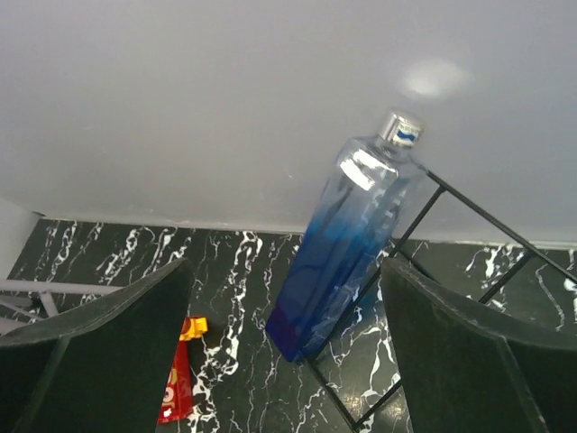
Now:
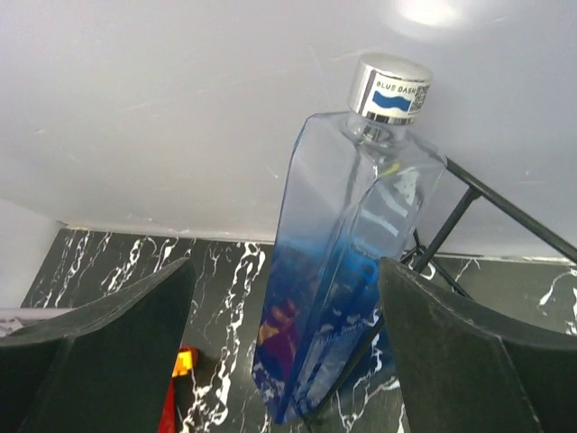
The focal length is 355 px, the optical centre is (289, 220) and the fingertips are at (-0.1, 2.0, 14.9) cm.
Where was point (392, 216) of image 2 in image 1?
[394, 205]
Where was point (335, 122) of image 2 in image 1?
[367, 143]
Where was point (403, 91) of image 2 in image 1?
[413, 131]
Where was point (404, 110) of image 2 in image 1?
[412, 141]
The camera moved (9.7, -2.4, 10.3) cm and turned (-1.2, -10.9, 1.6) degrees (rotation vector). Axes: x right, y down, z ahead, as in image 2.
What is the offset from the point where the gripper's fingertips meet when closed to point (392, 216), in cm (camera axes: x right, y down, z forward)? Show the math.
In image 1: (394, 205)
Lens distortion: small
Without the rotation = (394, 205) rotated by (1.2, 10.9, -1.6) degrees = (472, 192)
Disparity in x = 472 - 392 = 80 px
Pixels from centre = 472 - 289 = 183 px
Depth = (focal length * move right - pixels from centre * move ahead) / disparity = (355 * 9.7 - 183 * 10.3) / 80 = (3443.5 - 1884.9) / 80 = 1558.6 / 80 = 19.5 cm
Right of the camera = (x - centre x) * depth / focal length = (392 - 289) * 19.5 / 355 = 5.7 cm
Down from the camera = (y - centre y) * depth / focal length = (216 - 220) * 19.5 / 355 = -0.2 cm
Offset = (right, down, depth) - fingertips = (5.7, -0.2, 19.5) - (-0.1, 2.0, 14.9) = (5.8, -2.2, 4.6) cm
Between the fingers? no
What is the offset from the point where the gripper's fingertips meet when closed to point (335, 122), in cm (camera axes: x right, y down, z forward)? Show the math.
In image 1: (367, 143)
Lens distortion: small
Without the rotation = (367, 143) rotated by (1.2, 10.9, -1.6) degrees = (440, 127)
Disparity in x = 440 - 335 = 105 px
Pixels from centre = 440 - 289 = 151 px
Depth = (focal length * move right - pixels from centre * move ahead) / disparity = (355 * 9.7 - 151 * 10.3) / 105 = (3443.5 - 1555.3) / 105 = 1888.2 / 105 = 18.0 cm
Right of the camera = (x - centre x) * depth / focal length = (335 - 289) * 18.0 / 355 = 2.3 cm
Down from the camera = (y - centre y) * depth / focal length = (122 - 220) * 18.0 / 355 = -5.0 cm
Offset = (right, down, depth) - fingertips = (2.3, -5.0, 18.0) - (-0.1, 2.0, 14.9) = (2.4, -7.0, 3.1) cm
Between the fingers? no
